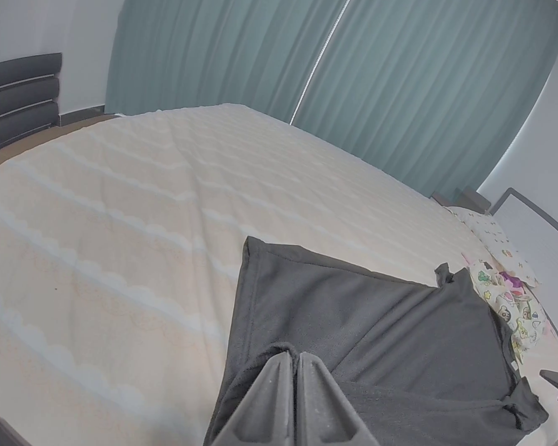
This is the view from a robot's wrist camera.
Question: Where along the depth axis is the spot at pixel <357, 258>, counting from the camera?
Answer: Close to 0.326 meters.

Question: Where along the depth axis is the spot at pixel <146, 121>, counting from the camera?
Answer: Close to 0.480 meters.

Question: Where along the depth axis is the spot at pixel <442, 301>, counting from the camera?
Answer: Close to 0.305 meters.

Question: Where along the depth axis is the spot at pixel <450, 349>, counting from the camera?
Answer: Close to 0.224 meters.

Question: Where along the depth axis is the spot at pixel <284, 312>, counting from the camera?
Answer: Close to 0.192 meters.

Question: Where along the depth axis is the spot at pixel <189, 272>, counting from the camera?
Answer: Close to 0.196 meters.

